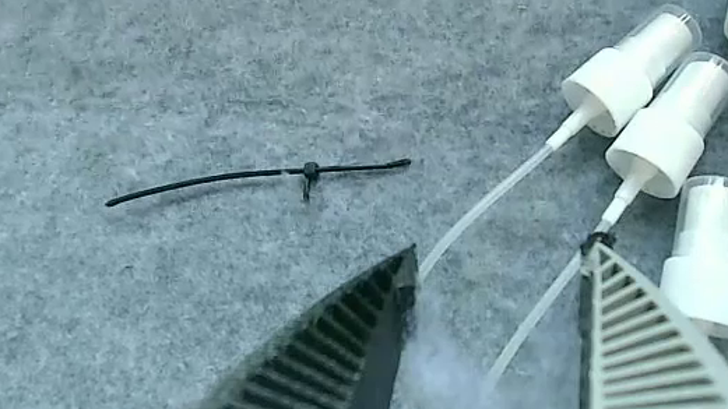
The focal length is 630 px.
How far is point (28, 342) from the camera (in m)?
0.219
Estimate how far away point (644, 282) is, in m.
0.116
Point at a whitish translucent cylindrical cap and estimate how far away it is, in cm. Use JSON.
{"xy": [703, 84], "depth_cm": 18.4}
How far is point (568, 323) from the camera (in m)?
0.184
